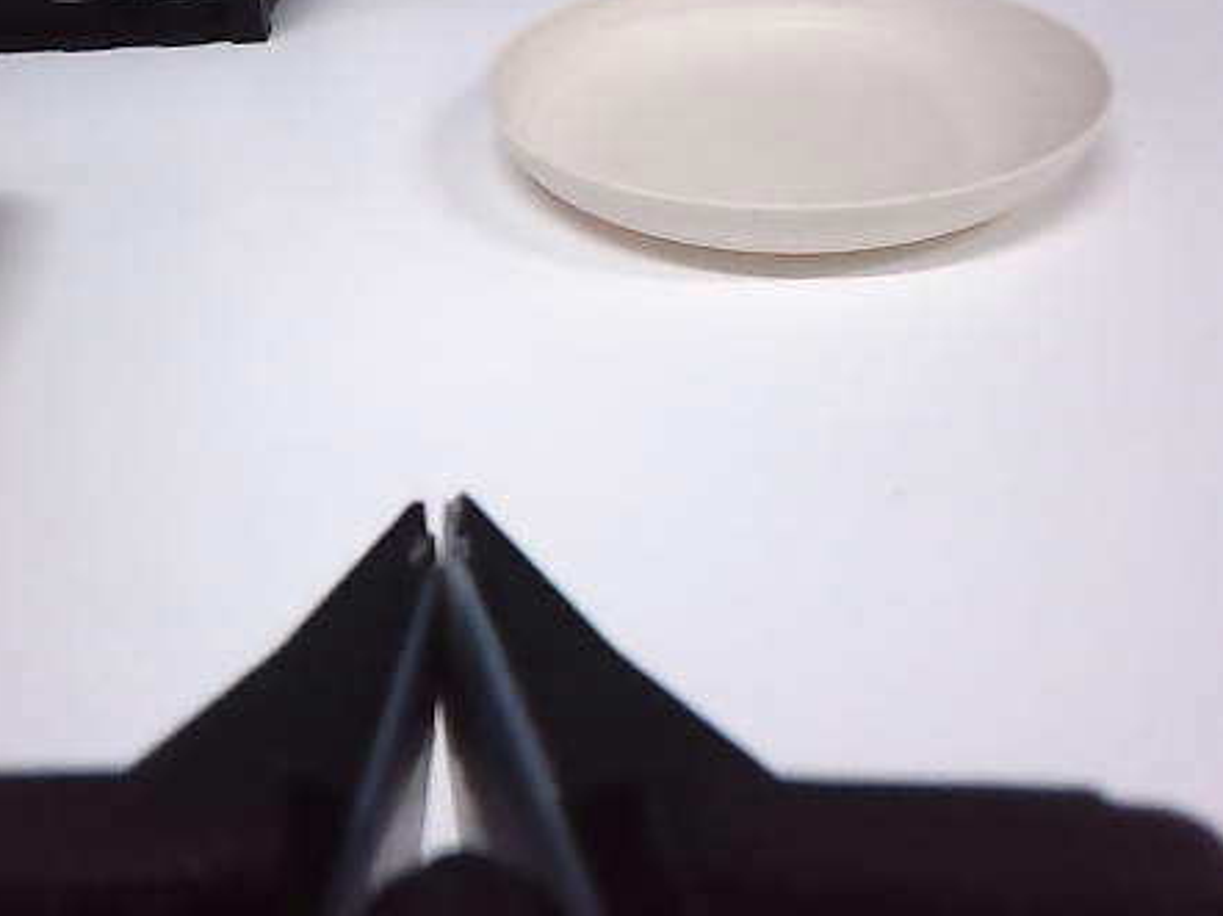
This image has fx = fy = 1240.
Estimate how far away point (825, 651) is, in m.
0.25
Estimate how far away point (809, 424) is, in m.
0.30
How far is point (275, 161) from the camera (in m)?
0.45
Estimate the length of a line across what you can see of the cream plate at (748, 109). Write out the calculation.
Physical size ≈ 18.7 cm
Edges: (496, 112), (1105, 112)
Apparent size = 1105 - 496 = 609 px
